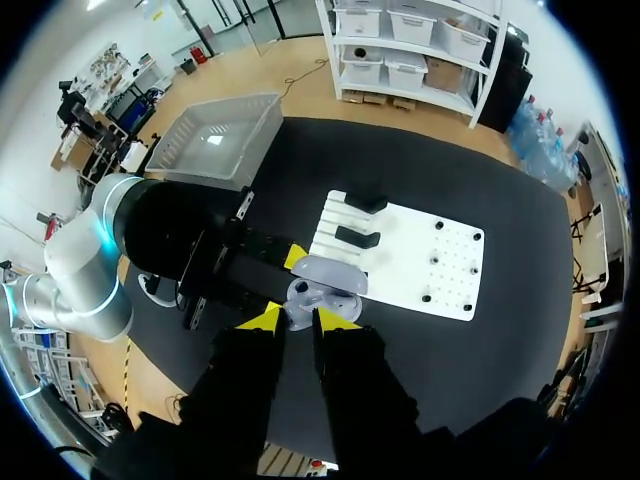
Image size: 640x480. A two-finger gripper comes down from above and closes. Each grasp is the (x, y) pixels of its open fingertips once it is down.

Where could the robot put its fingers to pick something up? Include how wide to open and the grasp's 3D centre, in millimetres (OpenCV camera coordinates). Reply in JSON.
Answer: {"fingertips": [[353, 253], [360, 228]], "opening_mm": 40, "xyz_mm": [76, 11, 318]}

